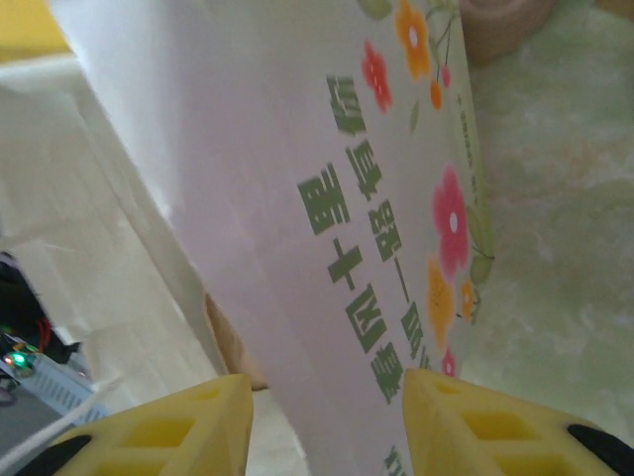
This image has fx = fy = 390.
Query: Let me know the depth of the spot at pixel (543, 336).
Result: Approx. 0.324 m
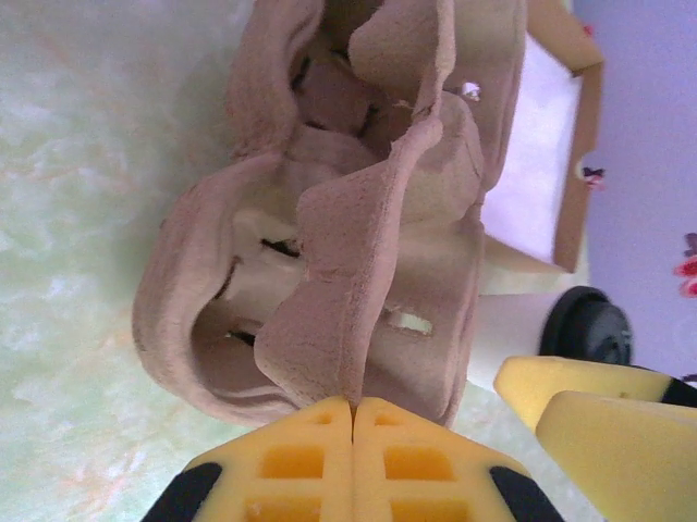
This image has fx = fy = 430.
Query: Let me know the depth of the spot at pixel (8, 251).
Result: Approx. 0.185 m
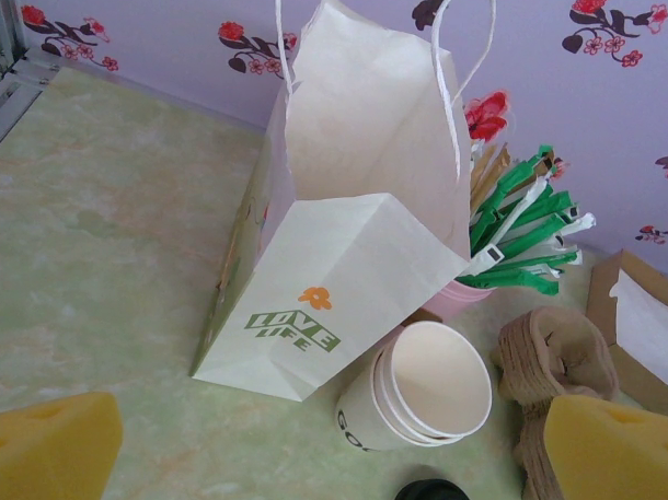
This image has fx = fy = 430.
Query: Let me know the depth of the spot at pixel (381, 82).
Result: Approx. 0.355 m
